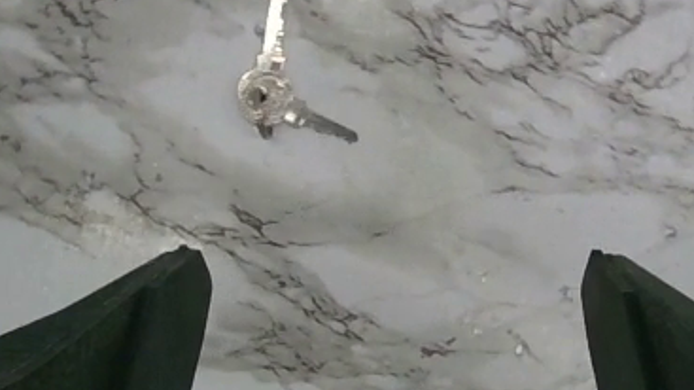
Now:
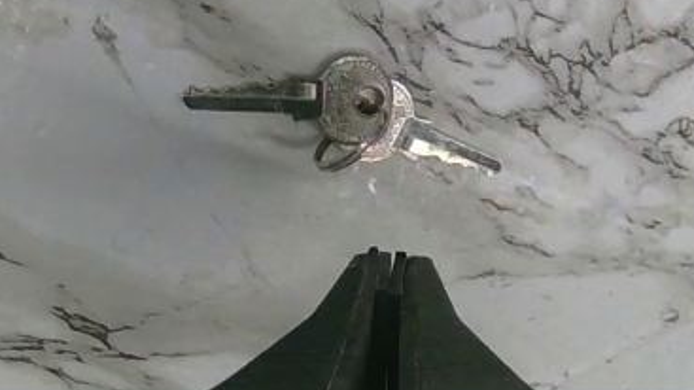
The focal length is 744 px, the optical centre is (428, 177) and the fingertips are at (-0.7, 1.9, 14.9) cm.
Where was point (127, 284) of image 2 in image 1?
[273, 190]
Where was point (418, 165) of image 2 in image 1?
[449, 108]
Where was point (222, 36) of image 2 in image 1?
[322, 29]
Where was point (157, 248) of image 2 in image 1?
[290, 166]
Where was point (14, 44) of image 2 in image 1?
[215, 40]
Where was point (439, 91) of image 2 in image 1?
[455, 57]
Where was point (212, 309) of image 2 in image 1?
[325, 210]
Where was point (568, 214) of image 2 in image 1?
[563, 143]
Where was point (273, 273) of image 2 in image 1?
[362, 186]
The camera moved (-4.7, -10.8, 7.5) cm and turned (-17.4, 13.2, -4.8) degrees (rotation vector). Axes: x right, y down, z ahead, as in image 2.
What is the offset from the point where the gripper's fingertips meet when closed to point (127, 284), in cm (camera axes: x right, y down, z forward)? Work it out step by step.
Match in image 1: (273, 190)
Lens distortion: small
Corrected for the turn = (273, 190) rotated by (17.4, -13.2, 4.8) degrees = (78, -74)
Parallax in y = -74 - 284 = -358 px
Pixels from centre = -74 - 177 = -251 px
Depth = (focal length × move down - pixels from centre × move ahead) / parallax = (744 × (-10.8) - (-251) × 7.5) / (-358) = (-8035.2 - (-1882.5)) / (-358) = -6152.7 / (-358) = 17.2 cm
Right of the camera = (x - centre x) × depth / focal length = (127 - 428) × 17.2 / 744 = -7.0 cm
Down from the camera = (y - centre y) × depth / focal length = (284 - 177) × 17.2 / 744 = 2.5 cm
Offset = (right, down, depth) - fingertips = (-7.0, 2.5, 17.2) - (-0.7, 1.9, 14.9) = (-6.3, 0.6, 2.3) cm
Between the fingers? no
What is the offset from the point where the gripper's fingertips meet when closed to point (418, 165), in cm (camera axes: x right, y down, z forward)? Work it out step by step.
Match in image 1: (449, 108)
Lens distortion: small
Corrected for the turn = (449, 108) rotated by (17.4, -13.2, 4.8) degrees = (286, -144)
Parallax in y = -144 - 165 = -309 px
Pixels from centre = -144 - 177 = -321 px
Depth = (focal length × move down - pixels from centre × move ahead) / parallax = (744 × (-10.8) - (-321) × 7.5) / (-309) = (-8035.2 - (-2407.5)) / (-309) = -5627.7 / (-309) = 18.2 cm
Right of the camera = (x - centre x) × depth / focal length = (418 - 428) × 18.2 / 744 = -0.2 cm
Down from the camera = (y - centre y) × depth / focal length = (165 - 177) × 18.2 / 744 = -0.3 cm
Offset = (right, down, depth) - fingertips = (-0.2, -0.3, 18.2) - (-0.7, 1.9, 14.9) = (0.5, -2.2, 3.3) cm
Between the fingers? no
